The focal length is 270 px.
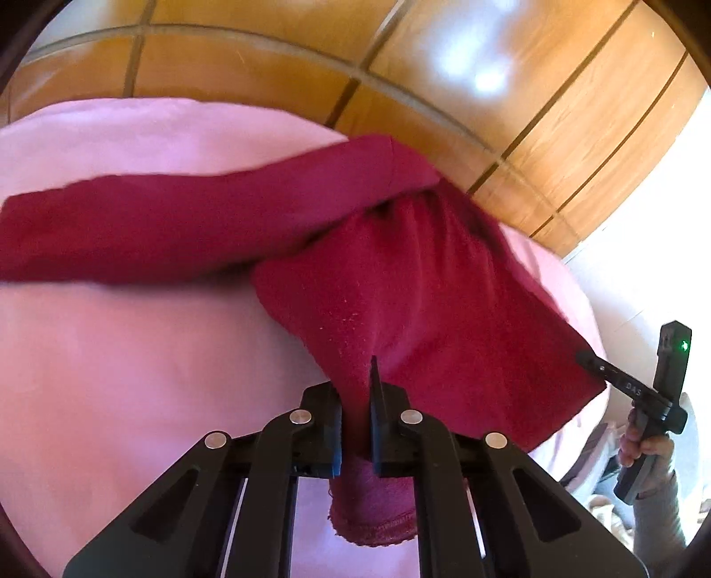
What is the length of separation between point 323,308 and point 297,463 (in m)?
0.091

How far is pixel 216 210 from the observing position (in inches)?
6.59

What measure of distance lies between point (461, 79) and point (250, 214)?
49.9cm

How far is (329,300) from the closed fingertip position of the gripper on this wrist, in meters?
0.040

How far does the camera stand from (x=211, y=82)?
304mm

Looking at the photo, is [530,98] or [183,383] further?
[530,98]

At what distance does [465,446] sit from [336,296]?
105 mm

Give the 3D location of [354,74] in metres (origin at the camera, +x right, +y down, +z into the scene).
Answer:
(0.001, -0.377, 0.359)

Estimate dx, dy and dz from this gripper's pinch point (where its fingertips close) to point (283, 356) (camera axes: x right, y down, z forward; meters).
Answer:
(-0.047, 0.007, 0.048)

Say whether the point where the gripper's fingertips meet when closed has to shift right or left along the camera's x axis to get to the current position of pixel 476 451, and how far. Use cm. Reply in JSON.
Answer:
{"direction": "right", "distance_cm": 3.7}

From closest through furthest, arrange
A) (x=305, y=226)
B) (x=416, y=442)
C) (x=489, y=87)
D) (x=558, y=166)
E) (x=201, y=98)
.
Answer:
(x=416, y=442) → (x=305, y=226) → (x=201, y=98) → (x=489, y=87) → (x=558, y=166)

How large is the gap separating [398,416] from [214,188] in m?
0.188

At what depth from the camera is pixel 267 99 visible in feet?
1.192

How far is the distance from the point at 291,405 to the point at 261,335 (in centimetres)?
5.1

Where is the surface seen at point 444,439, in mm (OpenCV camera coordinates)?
(25, 41, 66)

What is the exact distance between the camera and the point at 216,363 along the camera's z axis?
15.2 cm

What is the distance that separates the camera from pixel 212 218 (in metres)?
0.166

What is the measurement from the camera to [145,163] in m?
0.192

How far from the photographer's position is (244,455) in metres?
0.065

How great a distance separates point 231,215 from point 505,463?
0.199 metres

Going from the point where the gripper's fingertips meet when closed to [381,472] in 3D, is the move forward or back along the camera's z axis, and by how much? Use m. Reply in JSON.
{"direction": "back", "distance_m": 0.064}

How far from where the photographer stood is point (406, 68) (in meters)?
0.357

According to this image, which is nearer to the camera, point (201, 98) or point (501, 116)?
point (201, 98)

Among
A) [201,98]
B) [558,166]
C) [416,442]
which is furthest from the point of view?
[558,166]

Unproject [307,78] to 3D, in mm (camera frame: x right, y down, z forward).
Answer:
(-78, -363, 349)

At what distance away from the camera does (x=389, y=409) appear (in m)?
0.086
